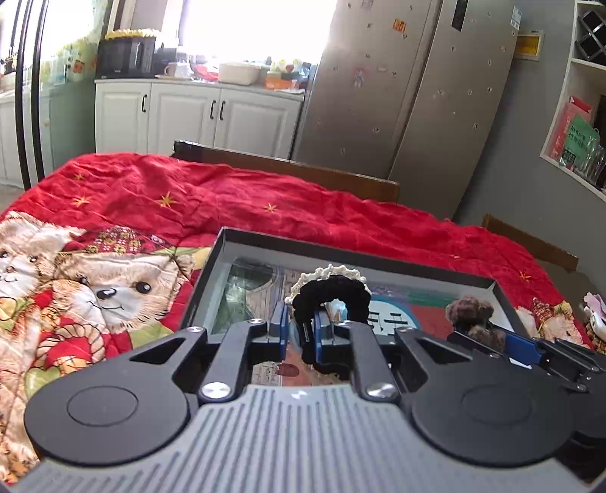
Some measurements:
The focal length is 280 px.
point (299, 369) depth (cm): 19
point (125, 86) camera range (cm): 128
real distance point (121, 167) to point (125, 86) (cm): 147
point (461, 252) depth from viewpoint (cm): 40
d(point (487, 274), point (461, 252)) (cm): 6
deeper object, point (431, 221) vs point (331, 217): point (431, 221)
